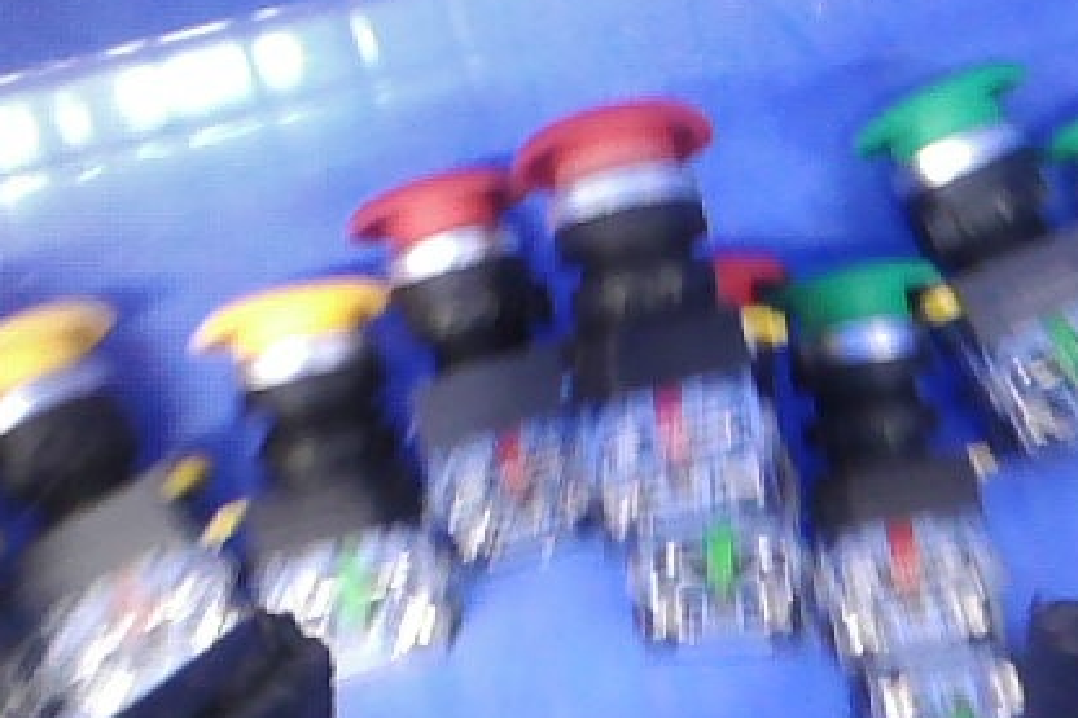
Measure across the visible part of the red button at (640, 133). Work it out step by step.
True size ≈ 3.6 cm
Edges: (518, 161), (708, 119)
Size in pixels = sqrt((708 - 518)^2 + (161 - 119)^2) = 195 px
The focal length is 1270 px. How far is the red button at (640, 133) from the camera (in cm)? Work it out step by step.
Depth = focal length * true size / size in pixels = 1270 * 3.6 / 195 = 23.4 cm
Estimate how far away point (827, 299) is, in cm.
25.3
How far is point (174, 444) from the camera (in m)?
0.267
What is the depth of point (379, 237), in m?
0.258
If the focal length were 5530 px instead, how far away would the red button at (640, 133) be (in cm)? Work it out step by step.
Depth = focal length * true size / size in pixels = 5530 * 3.6 / 195 = 102.1 cm
